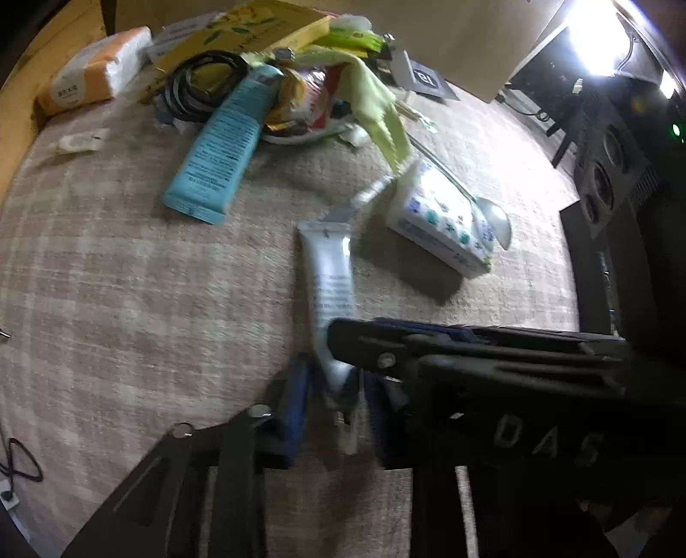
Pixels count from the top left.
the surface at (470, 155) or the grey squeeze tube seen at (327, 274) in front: The grey squeeze tube seen at (327, 274).
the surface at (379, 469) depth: 126 mm.
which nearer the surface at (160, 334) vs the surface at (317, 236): The surface at (160, 334).
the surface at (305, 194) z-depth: 153 mm.
